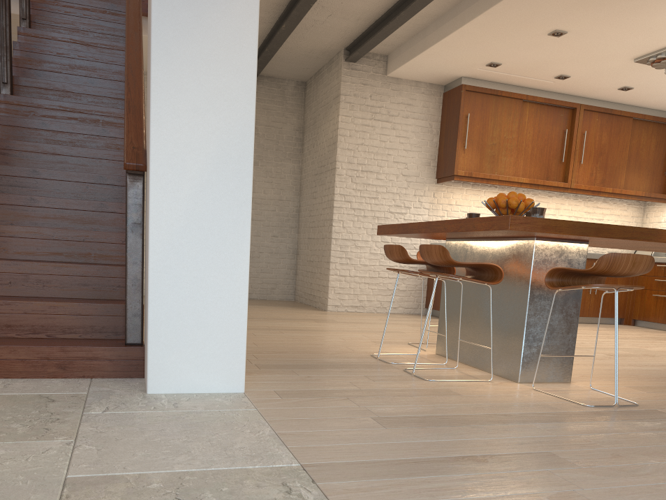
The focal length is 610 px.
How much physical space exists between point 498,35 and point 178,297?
469cm

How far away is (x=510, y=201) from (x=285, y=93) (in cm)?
561

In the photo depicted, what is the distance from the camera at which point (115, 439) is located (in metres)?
2.00

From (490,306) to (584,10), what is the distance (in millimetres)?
3265

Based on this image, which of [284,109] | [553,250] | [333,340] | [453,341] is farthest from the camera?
[284,109]

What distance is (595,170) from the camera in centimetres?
816

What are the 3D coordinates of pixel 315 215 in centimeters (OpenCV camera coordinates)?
(-23, -44, 819)

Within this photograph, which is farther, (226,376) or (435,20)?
(435,20)

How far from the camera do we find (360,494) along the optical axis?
1638 mm

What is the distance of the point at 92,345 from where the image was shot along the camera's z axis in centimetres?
298

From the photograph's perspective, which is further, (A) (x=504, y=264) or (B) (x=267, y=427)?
(A) (x=504, y=264)

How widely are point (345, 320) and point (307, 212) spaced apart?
239 centimetres

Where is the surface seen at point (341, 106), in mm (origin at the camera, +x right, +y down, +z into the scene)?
(99, -1638, 7511)

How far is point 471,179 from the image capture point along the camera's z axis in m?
7.58

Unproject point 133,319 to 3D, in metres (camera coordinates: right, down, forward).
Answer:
(-1.01, 0.35, 3.05)

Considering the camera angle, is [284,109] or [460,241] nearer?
[460,241]

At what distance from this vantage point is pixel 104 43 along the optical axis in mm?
5797

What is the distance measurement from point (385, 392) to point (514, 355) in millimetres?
979

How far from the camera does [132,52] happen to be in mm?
3945

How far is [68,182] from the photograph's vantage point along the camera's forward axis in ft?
13.4

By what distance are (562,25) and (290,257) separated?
4544mm

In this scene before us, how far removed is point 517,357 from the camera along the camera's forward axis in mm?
3530

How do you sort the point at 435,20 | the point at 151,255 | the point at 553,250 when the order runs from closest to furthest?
the point at 151,255 < the point at 553,250 < the point at 435,20
